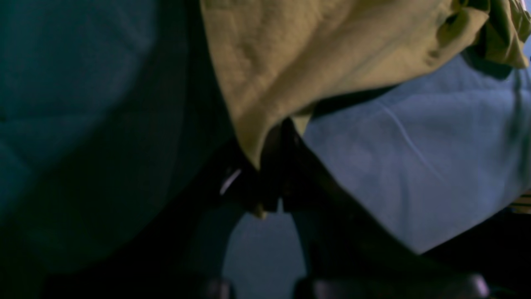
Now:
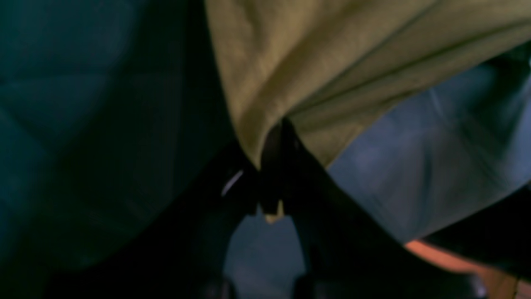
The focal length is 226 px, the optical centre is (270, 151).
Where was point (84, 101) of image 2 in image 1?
[82, 136]
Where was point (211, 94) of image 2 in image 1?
[202, 129]
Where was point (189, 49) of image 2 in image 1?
[183, 89]
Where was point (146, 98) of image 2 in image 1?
[141, 133]
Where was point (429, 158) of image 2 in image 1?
[405, 183]
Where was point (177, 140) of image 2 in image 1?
[169, 171]
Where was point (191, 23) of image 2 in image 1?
[185, 67]
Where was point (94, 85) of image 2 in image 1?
[93, 122]
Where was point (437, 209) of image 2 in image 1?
[417, 233]
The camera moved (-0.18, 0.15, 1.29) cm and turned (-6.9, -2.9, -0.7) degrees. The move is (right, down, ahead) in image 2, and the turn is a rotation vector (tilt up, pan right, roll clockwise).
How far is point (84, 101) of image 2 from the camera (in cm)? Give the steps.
Match in image 1: (82, 136)
Lens distortion: small
With the camera's turn undone = (82, 136) rotated by (6.9, 2.9, 0.7) degrees = (98, 107)
Parallax in x = 98 - 84 = 14 px
Pixels from centre = 98 - 270 = -172 px
Depth = (focal length × move right - pixels from centre × move ahead) / parallax = (226 × (-0.18) - (-172) × 1.29) / 14 = (-40.68 - (-221.88)) / 14 = 181.2 / 14 = 12.9 cm
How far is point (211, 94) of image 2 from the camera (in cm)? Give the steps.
Match in image 1: (202, 129)
Lens distortion: small
With the camera's turn undone = (202, 129) rotated by (6.9, 2.9, 0.7) degrees = (214, 101)
Parallax in y = 101 - 94 = 7 px, too small to triangulate
Estimated depth ≈ 14.6 cm
